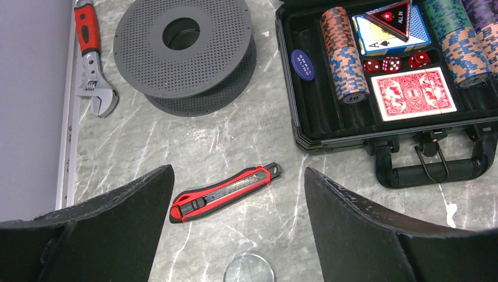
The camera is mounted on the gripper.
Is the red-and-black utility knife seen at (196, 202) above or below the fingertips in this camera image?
below
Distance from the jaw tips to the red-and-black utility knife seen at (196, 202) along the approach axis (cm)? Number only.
6.7
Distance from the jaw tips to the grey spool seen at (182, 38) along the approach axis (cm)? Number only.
27.6
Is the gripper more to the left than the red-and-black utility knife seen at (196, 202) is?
nope
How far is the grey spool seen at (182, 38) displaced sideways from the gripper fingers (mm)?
95 left
